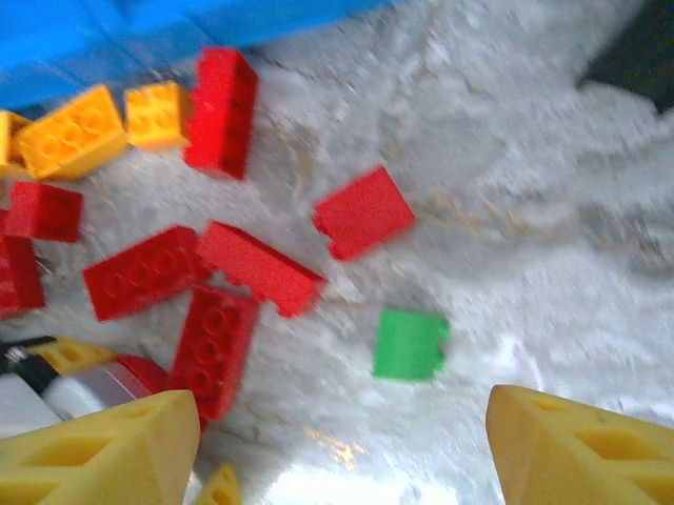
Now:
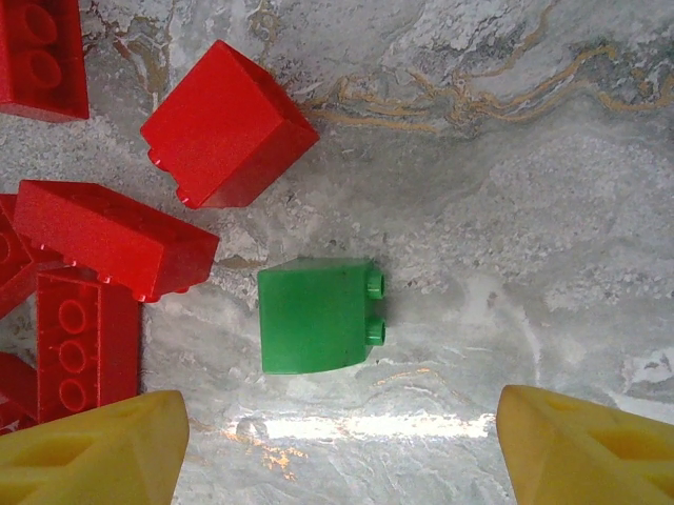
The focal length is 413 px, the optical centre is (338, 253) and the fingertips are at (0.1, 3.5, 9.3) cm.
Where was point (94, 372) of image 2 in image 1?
[221, 366]
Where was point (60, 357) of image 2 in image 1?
[196, 350]
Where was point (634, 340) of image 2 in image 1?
[601, 387]
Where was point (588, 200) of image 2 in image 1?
[582, 297]
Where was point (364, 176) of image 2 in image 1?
[442, 258]
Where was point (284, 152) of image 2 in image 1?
[399, 235]
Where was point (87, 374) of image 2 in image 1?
[215, 366]
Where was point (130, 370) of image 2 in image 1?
[241, 370]
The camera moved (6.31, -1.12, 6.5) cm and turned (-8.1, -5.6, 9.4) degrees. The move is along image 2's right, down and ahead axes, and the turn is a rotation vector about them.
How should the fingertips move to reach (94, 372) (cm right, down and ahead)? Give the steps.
Match in image 1: (221, 366)
Lens distortion: small
With the camera's turn undone = (221, 366) rotated by (8.1, 5.6, -9.4) degrees = (280, 317)
Shift in x = 280 - 94 = 186 px
Pixels from centre = 280 - 338 = -58 px
Depth = (focal length * move right - pixels from centre * move ahead) / shift = (413 * 6.31 - (-58) * 6.5) / 186 = (2606.03 - (-377)) / 186 = 2983.03 / 186 = 16.0 cm
Right of the camera = (x - centre x) * depth / focal length = (94 - 338) * 16.0 / 413 = -9.5 cm
Down from the camera = (y - centre y) * depth / focal length = (372 - 253) * 16.0 / 413 = 4.6 cm
Offset = (right, down, depth) - fingertips = (-9.5, 4.6, 16.0) - (0.1, 3.5, 9.3) = (-9.6, 1.1, 6.7) cm
Would closing now pinch that exact spot? no
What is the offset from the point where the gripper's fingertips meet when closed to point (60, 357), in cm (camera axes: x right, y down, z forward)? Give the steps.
Match in image 1: (196, 350)
Lens distortion: small
With the camera's turn undone = (196, 350) rotated by (8.1, 5.6, -9.4) degrees = (255, 306)
Shift in x = 255 - 60 = 195 px
Pixels from centre = 255 - 338 = -83 px
Depth = (focal length * move right - pixels from centre * move ahead) / shift = (413 * 6.31 - (-83) * 6.5) / 195 = (2606.03 - (-539.5)) / 195 = 3145.53 / 195 = 16.1 cm
Right of the camera: about -11.0 cm
Down from the camera: about 4.2 cm
Offset = (right, down, depth) - fingertips = (-11.0, 4.2, 16.1) - (0.1, 3.5, 9.3) = (-11.1, 0.7, 6.8) cm
Would closing now pinch that exact spot? no
